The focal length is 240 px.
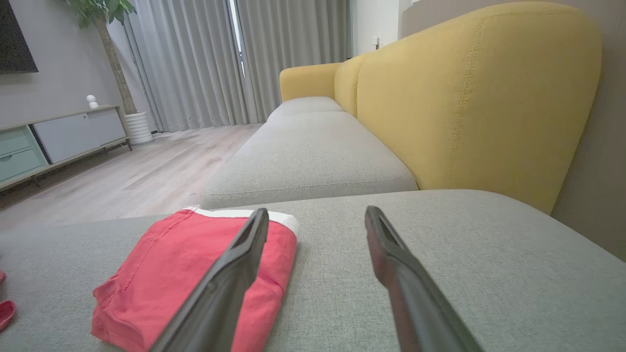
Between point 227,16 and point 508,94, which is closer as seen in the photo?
point 508,94

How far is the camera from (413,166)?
2.160 feet

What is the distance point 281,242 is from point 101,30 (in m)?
3.593

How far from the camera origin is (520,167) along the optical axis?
1.653 ft

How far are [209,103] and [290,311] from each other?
379.6 centimetres

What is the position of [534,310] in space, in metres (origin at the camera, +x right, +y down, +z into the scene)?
(0.191, 0.099, 0.200)

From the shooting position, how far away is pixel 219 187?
0.607m

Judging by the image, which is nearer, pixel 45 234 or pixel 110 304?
pixel 110 304

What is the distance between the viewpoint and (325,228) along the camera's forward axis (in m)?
0.332

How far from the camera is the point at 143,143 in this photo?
2.884 m

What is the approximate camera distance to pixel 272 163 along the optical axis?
0.661 meters

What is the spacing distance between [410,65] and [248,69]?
3134 mm

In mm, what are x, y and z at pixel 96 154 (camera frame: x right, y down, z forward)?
(-2406, -454, 2611)

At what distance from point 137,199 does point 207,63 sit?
2.547 meters

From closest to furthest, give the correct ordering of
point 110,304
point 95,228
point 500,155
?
point 110,304 < point 95,228 < point 500,155

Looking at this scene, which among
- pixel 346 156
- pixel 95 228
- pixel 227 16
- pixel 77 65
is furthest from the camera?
pixel 227 16

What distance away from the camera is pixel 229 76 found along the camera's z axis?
3.285 m

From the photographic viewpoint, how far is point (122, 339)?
0.598 feet

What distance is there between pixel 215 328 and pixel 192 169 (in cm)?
200.2

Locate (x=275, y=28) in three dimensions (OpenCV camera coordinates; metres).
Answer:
(-0.481, -2.143, 3.058)

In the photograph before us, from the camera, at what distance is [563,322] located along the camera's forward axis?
0.186 meters

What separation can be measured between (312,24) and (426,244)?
3.556 m
